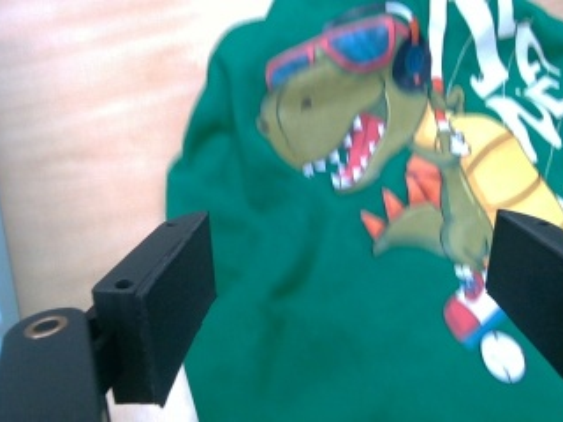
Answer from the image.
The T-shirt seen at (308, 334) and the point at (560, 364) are 0.099 m apart.
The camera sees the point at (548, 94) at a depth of 0.227 m.
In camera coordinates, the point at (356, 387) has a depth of 0.144 m.
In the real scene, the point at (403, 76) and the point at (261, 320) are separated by 0.152 m, point to point.
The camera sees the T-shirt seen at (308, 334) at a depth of 0.155 m.
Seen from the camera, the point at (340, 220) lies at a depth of 0.185 m.
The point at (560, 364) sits 0.067 m from the camera.
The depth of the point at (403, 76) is 0.210 m.
